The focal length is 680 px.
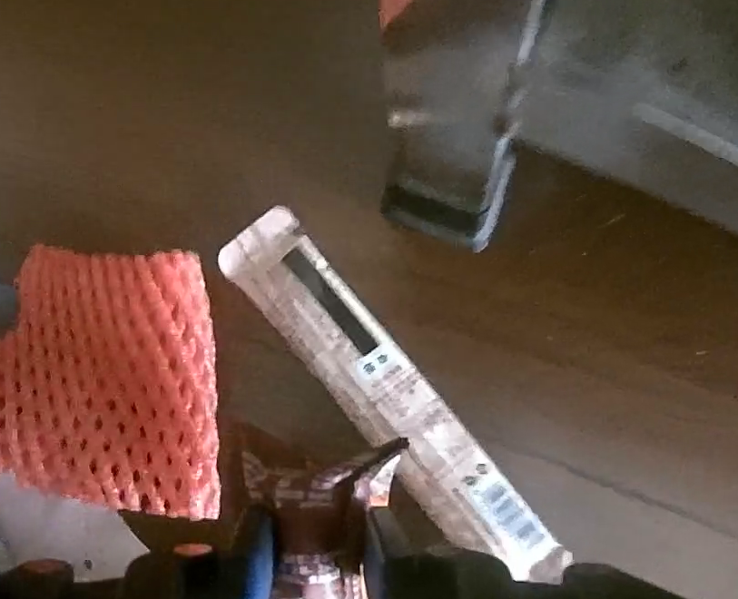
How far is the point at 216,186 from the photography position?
26.5 centimetres

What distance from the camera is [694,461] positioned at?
0.755 feet

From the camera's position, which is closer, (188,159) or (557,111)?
(557,111)

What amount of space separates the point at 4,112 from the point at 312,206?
0.163m

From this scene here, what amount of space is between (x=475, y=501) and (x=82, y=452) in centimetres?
13.8

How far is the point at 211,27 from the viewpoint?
11.17 inches

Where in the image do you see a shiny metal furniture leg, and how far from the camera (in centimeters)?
[454, 20], 12.3 centimeters

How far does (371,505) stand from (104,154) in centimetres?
20.7

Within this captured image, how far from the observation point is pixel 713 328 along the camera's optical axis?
0.241 metres

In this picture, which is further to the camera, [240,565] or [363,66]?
[363,66]

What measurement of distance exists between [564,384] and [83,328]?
17.4 centimetres

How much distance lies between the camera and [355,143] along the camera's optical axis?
10.46 inches

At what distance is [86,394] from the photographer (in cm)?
21.4

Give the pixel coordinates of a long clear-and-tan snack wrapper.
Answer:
(390, 392)

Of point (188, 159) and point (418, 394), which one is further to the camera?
point (188, 159)

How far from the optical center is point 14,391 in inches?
8.47

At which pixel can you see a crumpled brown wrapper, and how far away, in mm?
(318, 501), 136 mm

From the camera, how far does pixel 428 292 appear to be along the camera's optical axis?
25.1cm

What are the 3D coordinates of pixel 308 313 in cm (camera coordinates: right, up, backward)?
(-2.3, -0.5, -25.0)

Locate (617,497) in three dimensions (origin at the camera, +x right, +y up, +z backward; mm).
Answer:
(93, -71, -229)
